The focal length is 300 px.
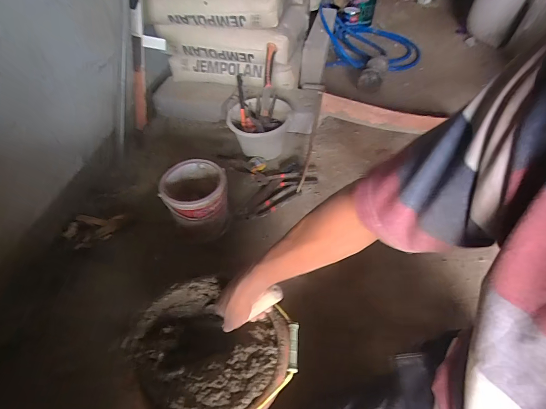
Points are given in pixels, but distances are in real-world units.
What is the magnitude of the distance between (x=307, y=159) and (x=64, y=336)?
0.879 metres

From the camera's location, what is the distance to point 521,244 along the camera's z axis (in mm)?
195

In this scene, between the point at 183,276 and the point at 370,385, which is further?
the point at 183,276

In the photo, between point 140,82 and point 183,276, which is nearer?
point 183,276

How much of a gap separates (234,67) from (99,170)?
648 mm

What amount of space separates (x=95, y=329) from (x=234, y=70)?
3.366ft

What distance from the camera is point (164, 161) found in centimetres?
118.2

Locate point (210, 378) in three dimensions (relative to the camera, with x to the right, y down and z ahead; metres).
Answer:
(-0.104, 0.292, 0.505)

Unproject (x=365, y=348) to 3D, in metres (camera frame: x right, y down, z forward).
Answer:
(0.219, 0.340, 0.711)

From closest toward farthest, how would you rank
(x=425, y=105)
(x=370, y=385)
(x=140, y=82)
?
(x=370, y=385) < (x=140, y=82) < (x=425, y=105)

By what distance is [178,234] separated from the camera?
0.891 metres

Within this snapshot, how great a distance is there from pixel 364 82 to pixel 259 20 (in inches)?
21.19

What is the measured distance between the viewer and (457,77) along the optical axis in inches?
57.88

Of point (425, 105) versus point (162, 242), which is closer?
point (162, 242)

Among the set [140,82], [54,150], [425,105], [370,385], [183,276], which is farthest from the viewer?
[425,105]

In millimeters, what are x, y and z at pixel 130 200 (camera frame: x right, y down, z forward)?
(-495, -13, 1044)

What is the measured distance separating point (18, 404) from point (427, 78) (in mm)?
1819

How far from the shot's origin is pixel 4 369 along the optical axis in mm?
622

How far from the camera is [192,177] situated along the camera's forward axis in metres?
0.932

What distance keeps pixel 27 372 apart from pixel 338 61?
1647 millimetres

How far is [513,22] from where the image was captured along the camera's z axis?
1.548 m

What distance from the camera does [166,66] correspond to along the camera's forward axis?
1289mm

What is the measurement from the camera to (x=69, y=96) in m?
0.982
